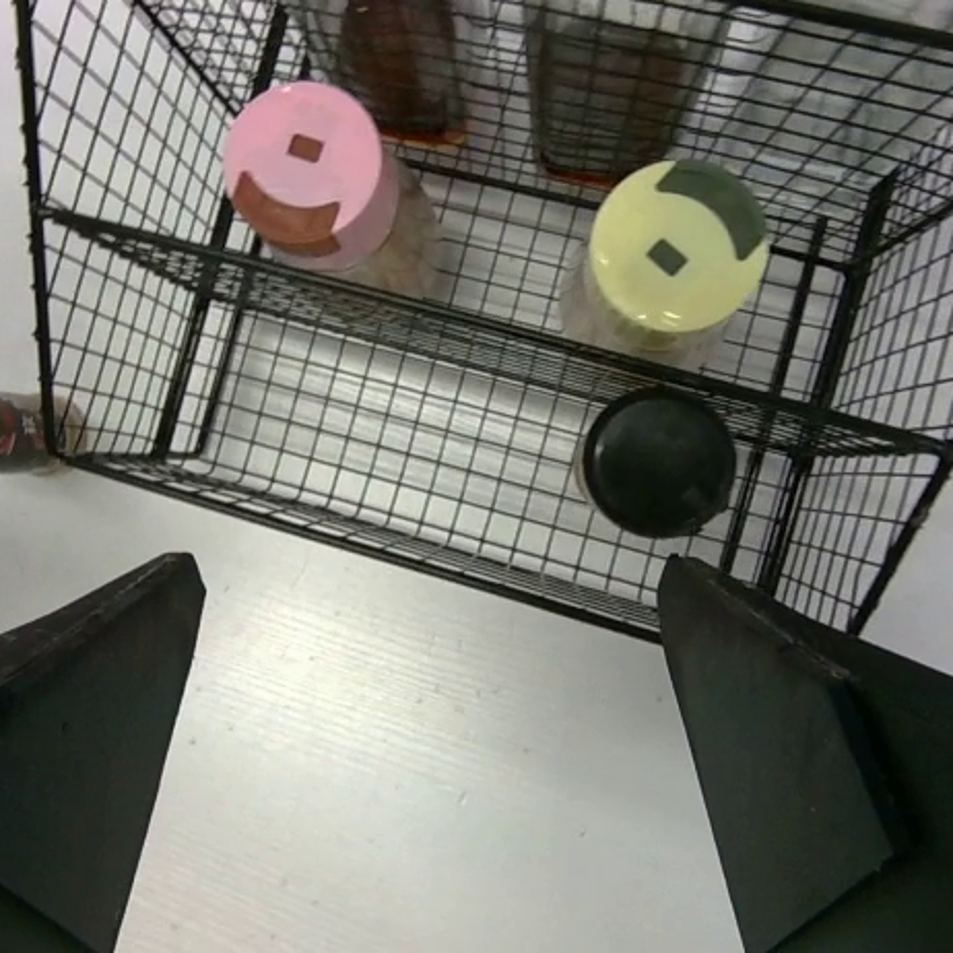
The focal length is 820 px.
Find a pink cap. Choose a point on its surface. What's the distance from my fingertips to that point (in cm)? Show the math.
Where the fingertips would meet: at (424, 568), depth ≈ 14.9 cm
Pink cap: at (310, 174), depth ≈ 22.9 cm
Forward = object depth - fingertip depth = 22.9 - 14.9 = 8.0 cm
Right of the fingertips ≈ -3.2 cm
Down from the fingertips ≈ -10.0 cm
Distance = √(forward² + right² + down²) = √(8.0² + (-3.2)² + (-10.0)²) = 13.2 cm
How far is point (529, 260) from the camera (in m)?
0.356
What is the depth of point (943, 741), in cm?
6.5
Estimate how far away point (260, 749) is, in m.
0.377
